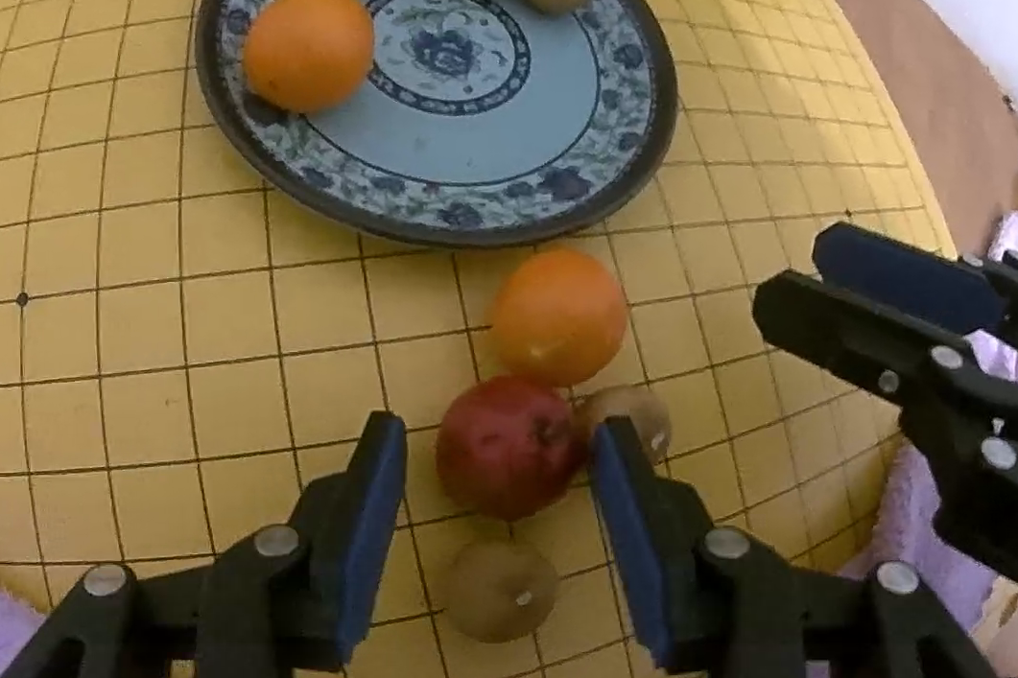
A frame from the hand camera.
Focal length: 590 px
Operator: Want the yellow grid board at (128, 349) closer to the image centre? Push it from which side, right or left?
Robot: left
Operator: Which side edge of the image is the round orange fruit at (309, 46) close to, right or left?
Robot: left
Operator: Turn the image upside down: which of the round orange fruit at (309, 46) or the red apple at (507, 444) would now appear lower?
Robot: the round orange fruit
